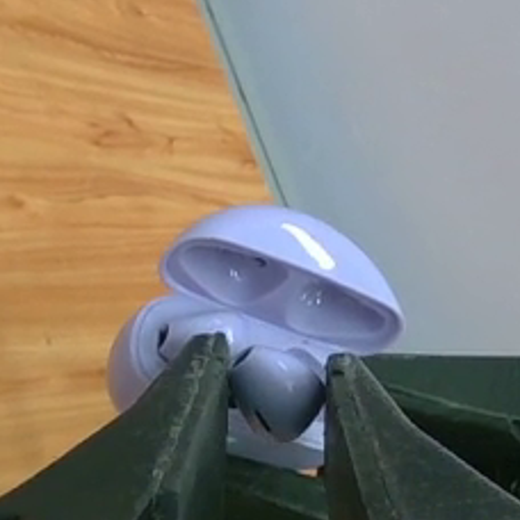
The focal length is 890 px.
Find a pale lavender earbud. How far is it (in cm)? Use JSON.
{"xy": [277, 386], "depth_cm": 15.5}
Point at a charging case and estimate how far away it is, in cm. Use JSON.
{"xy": [267, 263], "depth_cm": 15.7}
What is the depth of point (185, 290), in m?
0.16
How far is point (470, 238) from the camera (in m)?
0.74
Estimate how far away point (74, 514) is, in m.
0.08
